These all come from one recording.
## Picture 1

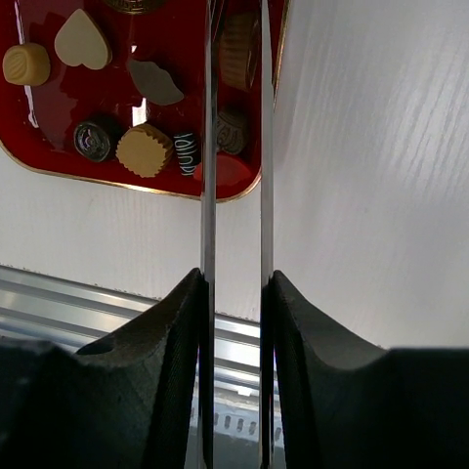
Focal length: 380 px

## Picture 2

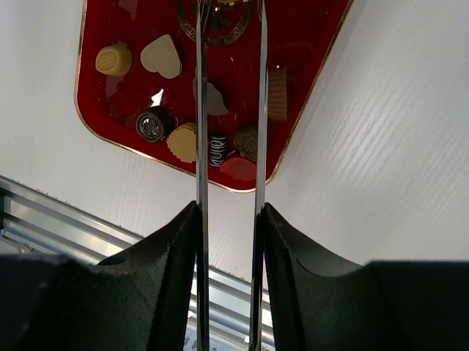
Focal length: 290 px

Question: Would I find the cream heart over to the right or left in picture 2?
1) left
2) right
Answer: 1

